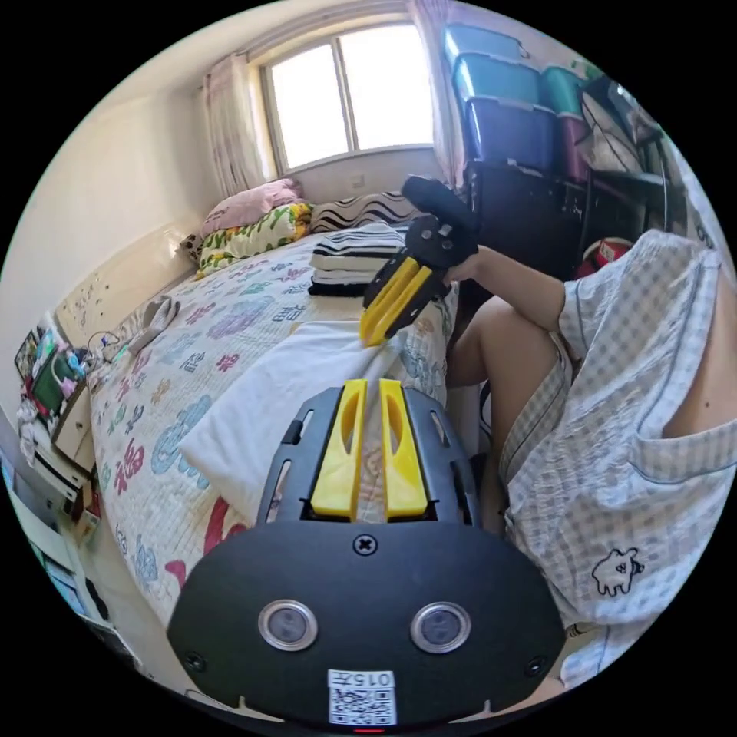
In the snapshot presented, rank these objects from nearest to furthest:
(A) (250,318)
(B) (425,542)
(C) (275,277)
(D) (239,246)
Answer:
(B) (425,542) → (A) (250,318) → (C) (275,277) → (D) (239,246)

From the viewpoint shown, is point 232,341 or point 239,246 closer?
point 232,341

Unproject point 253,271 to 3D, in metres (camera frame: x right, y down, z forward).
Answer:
(-0.575, -0.499, 0.875)

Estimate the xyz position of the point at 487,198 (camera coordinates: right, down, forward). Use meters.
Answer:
(0.562, -0.857, 0.740)

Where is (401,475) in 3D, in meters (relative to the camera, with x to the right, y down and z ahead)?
(0.010, 0.036, 0.071)

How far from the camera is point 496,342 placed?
1.381ft

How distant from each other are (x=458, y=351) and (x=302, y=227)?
1546mm

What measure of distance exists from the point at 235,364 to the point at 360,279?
13.54 inches

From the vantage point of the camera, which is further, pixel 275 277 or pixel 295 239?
pixel 295 239

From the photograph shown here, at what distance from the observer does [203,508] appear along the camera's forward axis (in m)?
0.194

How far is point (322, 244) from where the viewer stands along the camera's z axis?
498 mm

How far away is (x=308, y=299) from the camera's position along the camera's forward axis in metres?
0.545

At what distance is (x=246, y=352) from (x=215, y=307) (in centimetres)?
45.4

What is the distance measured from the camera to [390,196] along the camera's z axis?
115.1cm

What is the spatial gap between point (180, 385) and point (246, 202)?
174.4cm

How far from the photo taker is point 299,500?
61 mm

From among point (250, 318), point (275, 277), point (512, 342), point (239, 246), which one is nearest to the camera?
point (512, 342)

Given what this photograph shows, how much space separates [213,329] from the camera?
52.3 centimetres

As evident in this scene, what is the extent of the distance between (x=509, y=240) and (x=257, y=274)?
1211 mm

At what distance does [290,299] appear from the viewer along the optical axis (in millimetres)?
560

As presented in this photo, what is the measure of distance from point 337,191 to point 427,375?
1940mm

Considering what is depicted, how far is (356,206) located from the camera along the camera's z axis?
124.3 cm

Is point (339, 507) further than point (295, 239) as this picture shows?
No
